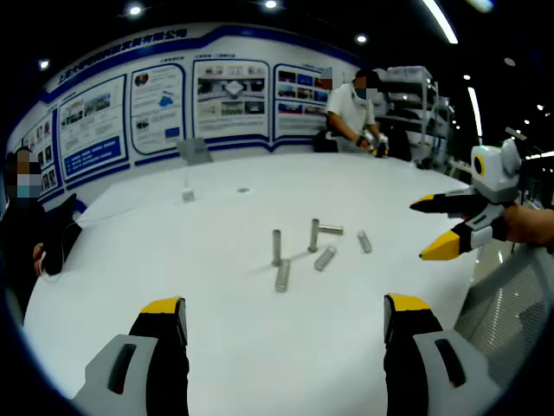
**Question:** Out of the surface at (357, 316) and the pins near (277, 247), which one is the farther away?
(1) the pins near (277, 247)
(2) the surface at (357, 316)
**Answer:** (1) the pins near (277, 247)

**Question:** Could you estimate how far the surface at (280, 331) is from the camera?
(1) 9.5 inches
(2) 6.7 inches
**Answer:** (2) 6.7 inches

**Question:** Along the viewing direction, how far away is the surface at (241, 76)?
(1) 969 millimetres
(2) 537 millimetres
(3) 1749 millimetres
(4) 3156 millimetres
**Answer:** (3) 1749 millimetres

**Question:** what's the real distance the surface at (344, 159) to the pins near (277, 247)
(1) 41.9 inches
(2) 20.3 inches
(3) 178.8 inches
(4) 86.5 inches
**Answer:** (1) 41.9 inches

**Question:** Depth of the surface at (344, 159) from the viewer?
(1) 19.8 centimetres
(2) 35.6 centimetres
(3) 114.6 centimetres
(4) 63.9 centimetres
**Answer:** (3) 114.6 centimetres

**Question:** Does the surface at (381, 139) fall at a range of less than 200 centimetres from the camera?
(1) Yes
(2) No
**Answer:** (1) Yes

